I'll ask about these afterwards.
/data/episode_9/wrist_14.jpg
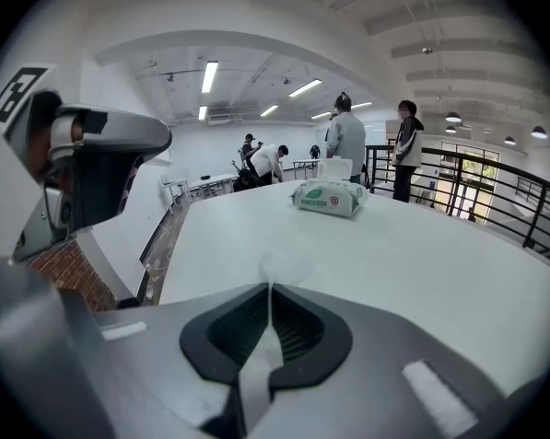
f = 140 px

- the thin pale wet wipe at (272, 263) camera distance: 19 cm
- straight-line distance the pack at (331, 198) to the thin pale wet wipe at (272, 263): 19 cm
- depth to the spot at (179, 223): 240 cm
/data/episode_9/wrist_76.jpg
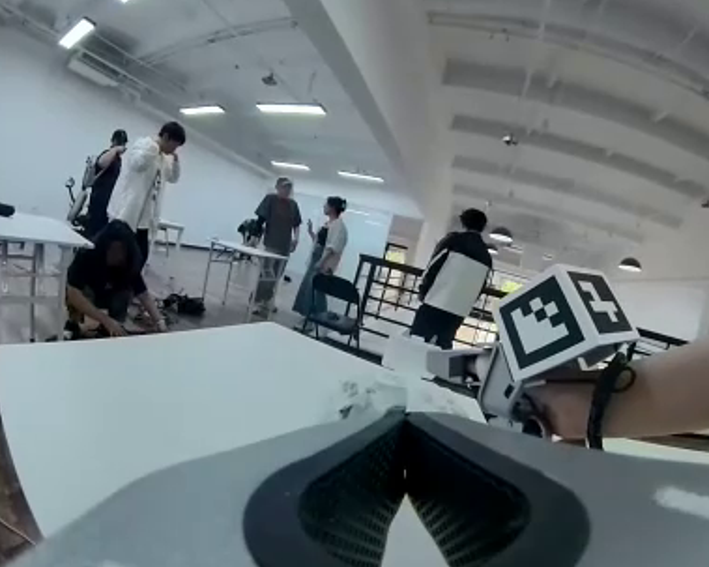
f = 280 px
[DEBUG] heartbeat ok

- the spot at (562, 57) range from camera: 190 cm
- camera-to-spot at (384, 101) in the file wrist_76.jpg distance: 198 cm
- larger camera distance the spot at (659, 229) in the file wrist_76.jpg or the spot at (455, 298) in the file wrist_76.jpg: the spot at (659, 229) in the file wrist_76.jpg
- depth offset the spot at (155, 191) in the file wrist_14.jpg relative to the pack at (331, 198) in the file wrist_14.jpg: 219 cm
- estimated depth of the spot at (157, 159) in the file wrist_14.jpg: 282 cm
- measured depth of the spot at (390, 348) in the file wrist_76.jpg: 42 cm
